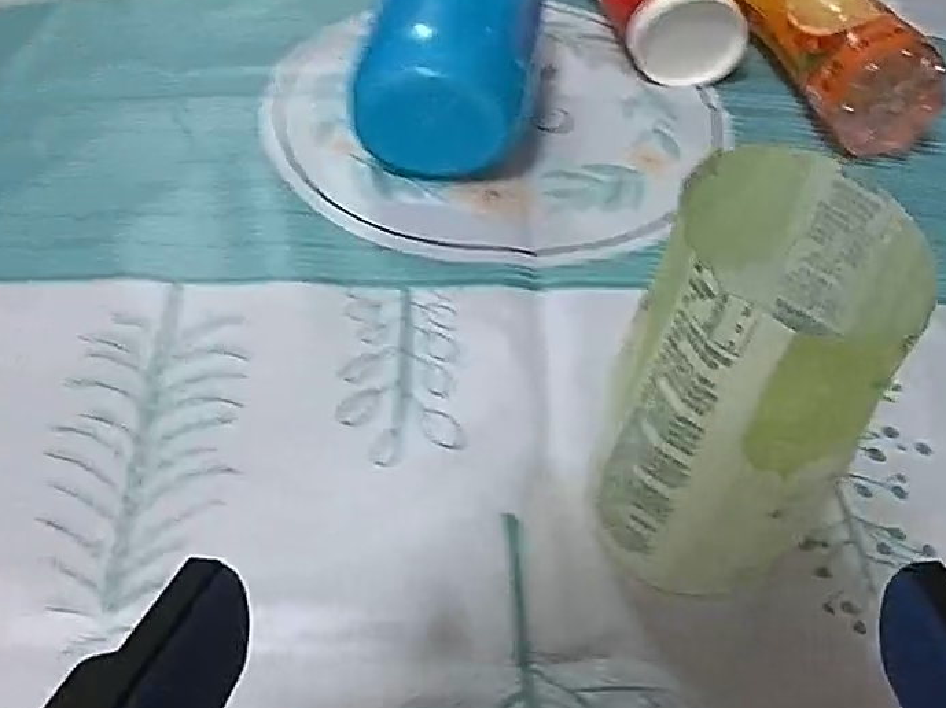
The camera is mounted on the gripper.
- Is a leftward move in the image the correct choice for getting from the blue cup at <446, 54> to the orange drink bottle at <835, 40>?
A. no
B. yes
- A.
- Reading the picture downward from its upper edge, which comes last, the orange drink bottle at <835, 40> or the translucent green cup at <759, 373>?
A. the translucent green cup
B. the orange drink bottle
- A.
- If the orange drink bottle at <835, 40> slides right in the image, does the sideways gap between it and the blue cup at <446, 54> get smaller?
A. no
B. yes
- A.
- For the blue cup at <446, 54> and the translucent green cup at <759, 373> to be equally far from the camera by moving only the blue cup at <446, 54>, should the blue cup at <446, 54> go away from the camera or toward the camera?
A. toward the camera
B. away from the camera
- A.
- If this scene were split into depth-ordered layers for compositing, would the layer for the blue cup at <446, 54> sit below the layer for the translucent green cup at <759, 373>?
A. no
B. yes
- B.
